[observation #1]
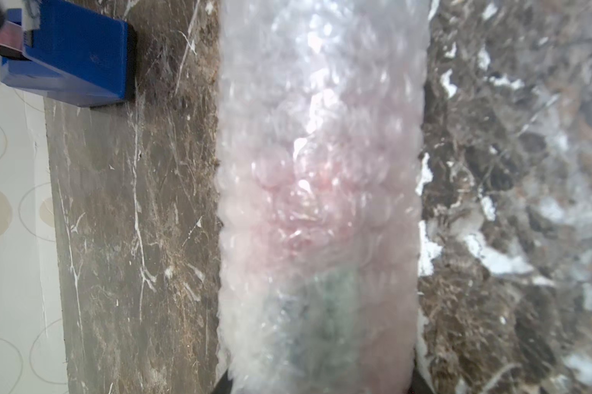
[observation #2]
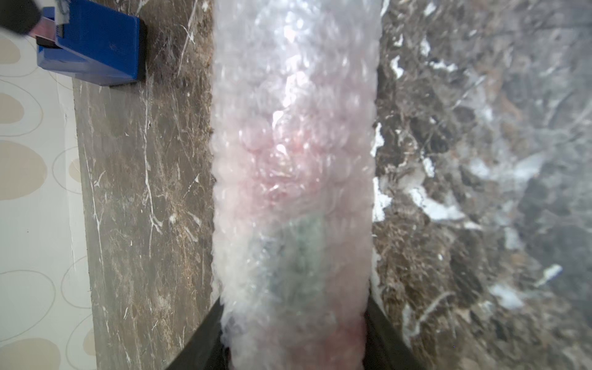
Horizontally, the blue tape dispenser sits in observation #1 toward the left.
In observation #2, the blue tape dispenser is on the left.
